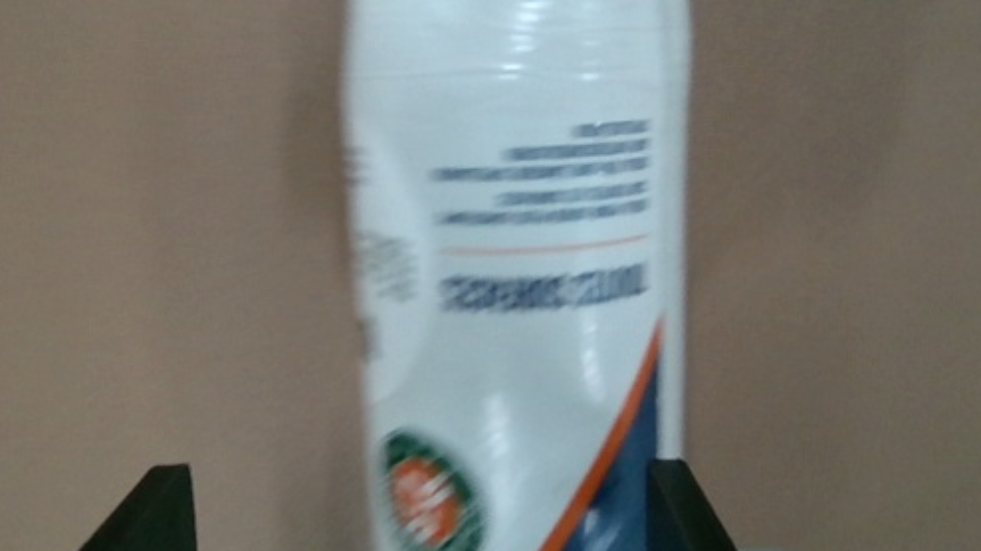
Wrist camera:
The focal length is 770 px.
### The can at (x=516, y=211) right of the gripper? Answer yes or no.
yes

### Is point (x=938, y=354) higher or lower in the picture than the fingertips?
higher

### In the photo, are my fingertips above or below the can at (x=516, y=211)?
below

